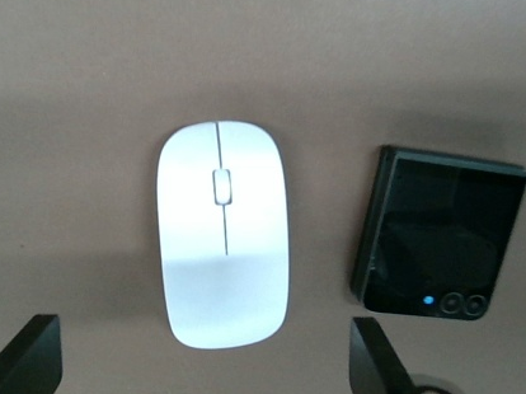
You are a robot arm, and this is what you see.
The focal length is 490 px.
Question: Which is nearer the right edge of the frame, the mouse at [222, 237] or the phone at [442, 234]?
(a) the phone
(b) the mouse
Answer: a

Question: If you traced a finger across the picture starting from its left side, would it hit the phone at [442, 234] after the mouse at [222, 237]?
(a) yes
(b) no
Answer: a

